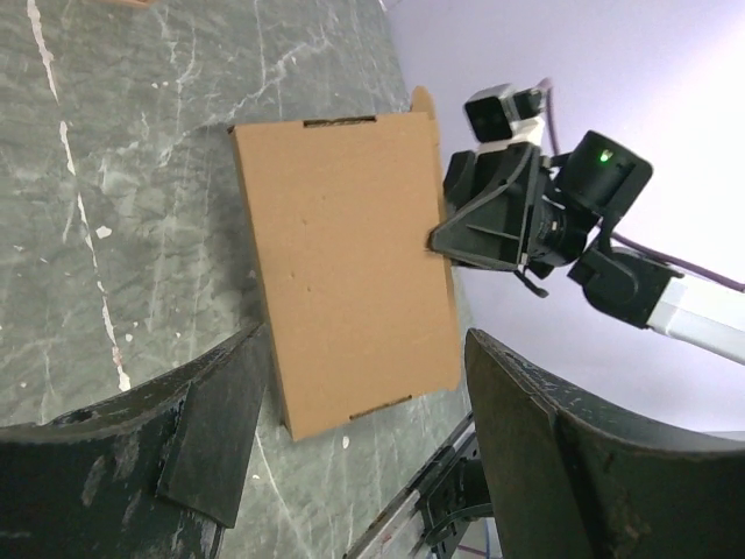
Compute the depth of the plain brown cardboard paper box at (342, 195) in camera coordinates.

29 cm.

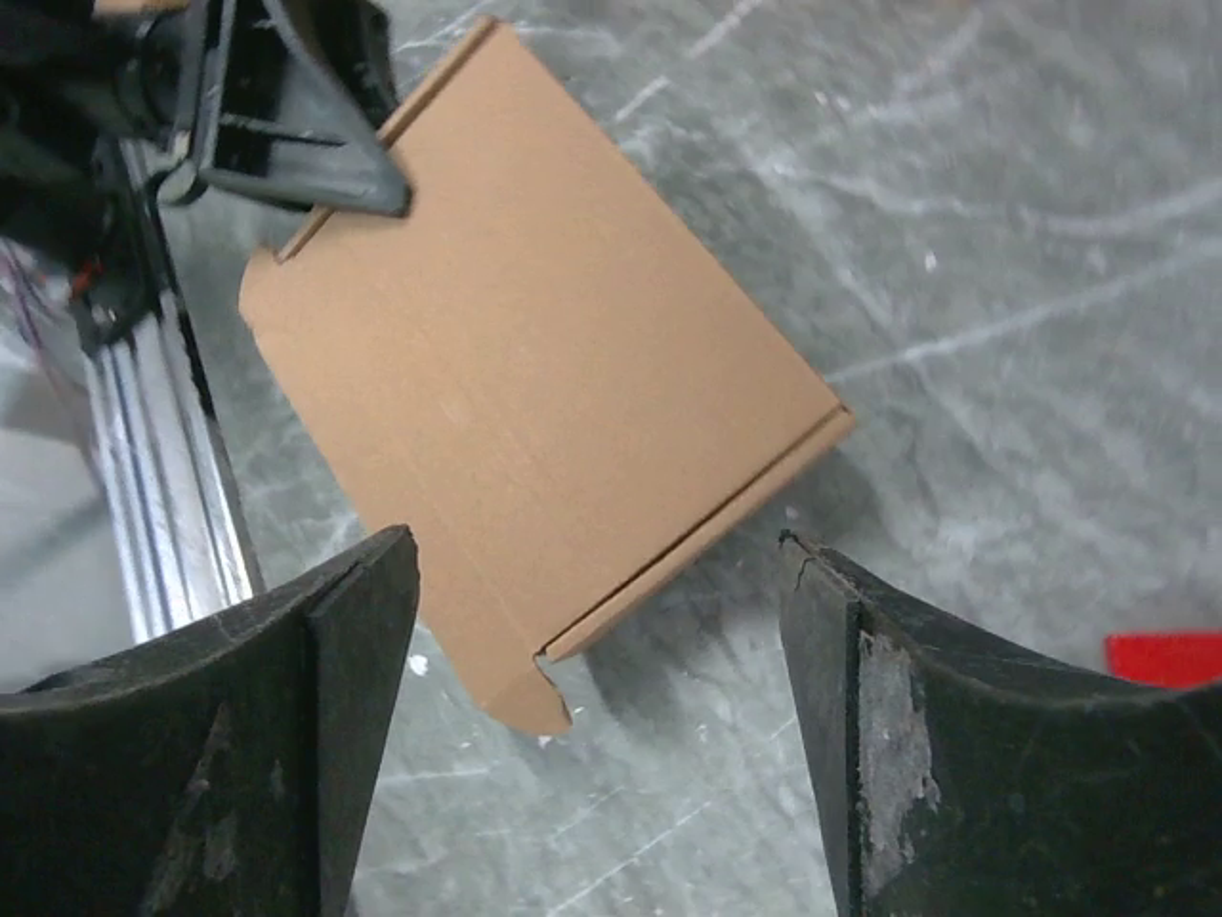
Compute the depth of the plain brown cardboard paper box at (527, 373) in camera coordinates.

27 cm.

